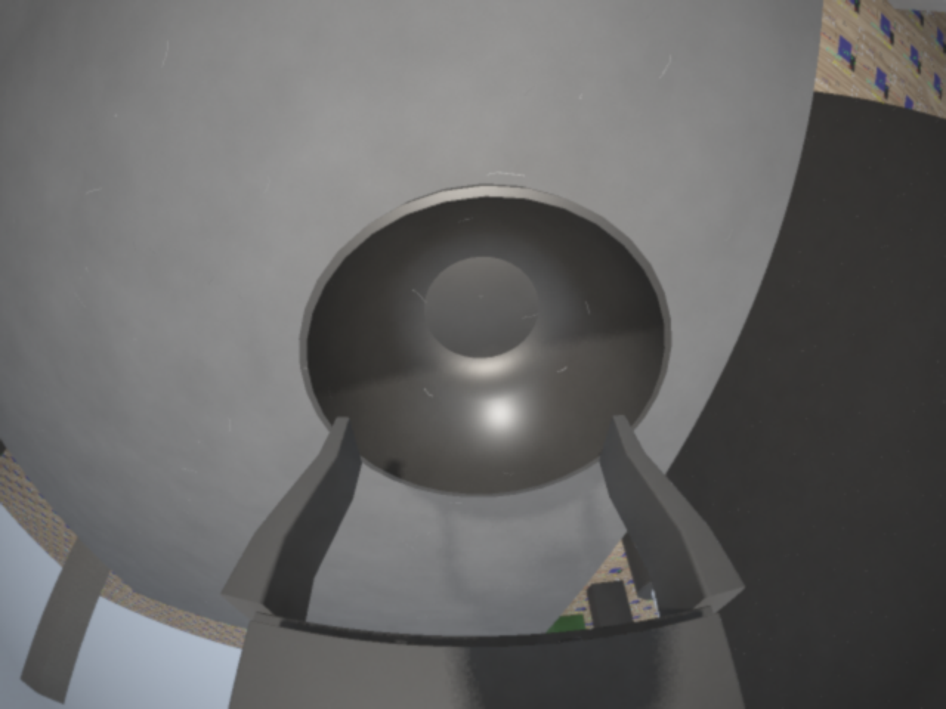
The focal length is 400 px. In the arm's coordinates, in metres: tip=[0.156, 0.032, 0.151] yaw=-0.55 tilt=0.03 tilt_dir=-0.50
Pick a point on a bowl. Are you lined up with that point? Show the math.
Bowl: pixel (485, 340)
Going straight down, the gripper lands at: (473, 325)
Gap right in the image ≈ 0.006 m
Gap up in the image ≈ -0.008 m
Image right, in the arm's axes = (cos(yaw), sin(yaw)) = (cos(-0.55), sin(-0.55)) = (0.853, -0.523)
Image up, in the arm's axes = (-sin(yaw), cos(yaw)) = (0.523, 0.853)
Move = gap right · image right + gap up · image up = 0.006 · (0.853, -0.523) + (-0.008) · (0.523, 0.853) = (0.001, -0.010) m
Target = tip + move = (0.156, 0.032) + (0.001, -0.010) = (0.157, 0.022) m
Length of the move = √(0.001² + (-0.010)²) = 0.010 m
Lined up (within 0.02 m)? 0.010 < 0.02, so yes
